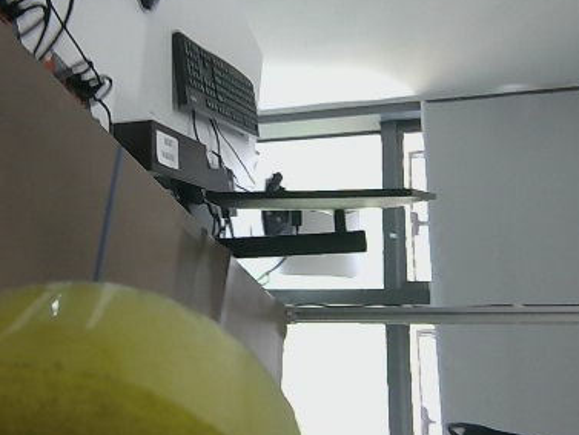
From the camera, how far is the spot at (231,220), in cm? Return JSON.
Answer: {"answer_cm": 144.4}
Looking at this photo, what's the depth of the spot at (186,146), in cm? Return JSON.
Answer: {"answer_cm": 119.8}
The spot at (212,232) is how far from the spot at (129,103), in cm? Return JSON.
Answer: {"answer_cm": 32.4}
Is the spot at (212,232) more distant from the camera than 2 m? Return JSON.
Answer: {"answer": false}
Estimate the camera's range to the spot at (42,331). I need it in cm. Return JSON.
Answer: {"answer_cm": 10.3}
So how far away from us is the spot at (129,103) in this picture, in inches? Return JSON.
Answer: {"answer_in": 44.5}
